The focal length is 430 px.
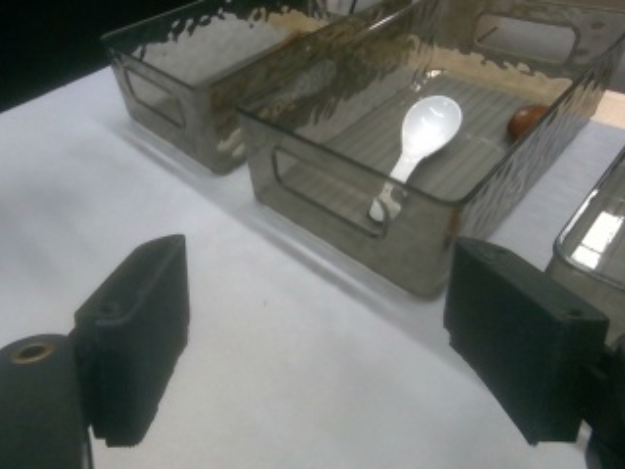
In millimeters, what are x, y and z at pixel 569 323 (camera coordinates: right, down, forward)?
(40, 14, 69)

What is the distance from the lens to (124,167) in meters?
0.352

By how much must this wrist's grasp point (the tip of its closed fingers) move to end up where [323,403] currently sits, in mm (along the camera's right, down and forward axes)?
(5, 76, 96)

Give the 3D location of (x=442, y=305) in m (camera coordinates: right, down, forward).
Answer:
(0.073, 0.040, 0.245)

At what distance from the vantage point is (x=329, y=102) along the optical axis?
0.335 meters

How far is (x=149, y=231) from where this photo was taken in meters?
0.298

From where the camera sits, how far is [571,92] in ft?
0.836

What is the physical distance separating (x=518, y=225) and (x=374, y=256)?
105mm

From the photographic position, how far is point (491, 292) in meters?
0.085

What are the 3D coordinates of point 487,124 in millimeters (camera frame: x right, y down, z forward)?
(144, -92, 363)

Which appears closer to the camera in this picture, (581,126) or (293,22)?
(581,126)

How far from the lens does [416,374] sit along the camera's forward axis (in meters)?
0.217

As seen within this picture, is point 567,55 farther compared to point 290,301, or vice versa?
point 567,55

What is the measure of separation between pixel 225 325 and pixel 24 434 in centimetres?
19.9

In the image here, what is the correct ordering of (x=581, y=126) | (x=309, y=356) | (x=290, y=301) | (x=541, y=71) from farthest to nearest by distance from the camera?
(x=541, y=71), (x=581, y=126), (x=290, y=301), (x=309, y=356)

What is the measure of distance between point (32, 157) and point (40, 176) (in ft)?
0.118

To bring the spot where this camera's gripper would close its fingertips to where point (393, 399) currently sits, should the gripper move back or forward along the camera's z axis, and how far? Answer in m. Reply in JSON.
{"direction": "forward", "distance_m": 0.096}

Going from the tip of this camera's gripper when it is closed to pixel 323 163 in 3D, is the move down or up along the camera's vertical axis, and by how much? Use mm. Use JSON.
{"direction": "up", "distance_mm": 45}

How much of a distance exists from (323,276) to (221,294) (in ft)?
0.207

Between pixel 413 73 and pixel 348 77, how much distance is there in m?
0.100

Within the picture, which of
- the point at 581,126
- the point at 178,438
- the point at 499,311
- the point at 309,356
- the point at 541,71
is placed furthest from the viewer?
the point at 541,71

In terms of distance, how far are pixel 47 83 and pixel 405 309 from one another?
0.543m

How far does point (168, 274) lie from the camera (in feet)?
0.259

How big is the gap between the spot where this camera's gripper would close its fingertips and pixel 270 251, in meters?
0.169

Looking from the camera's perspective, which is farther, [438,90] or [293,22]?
[293,22]

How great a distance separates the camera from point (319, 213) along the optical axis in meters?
0.263

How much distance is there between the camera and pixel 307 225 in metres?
0.283
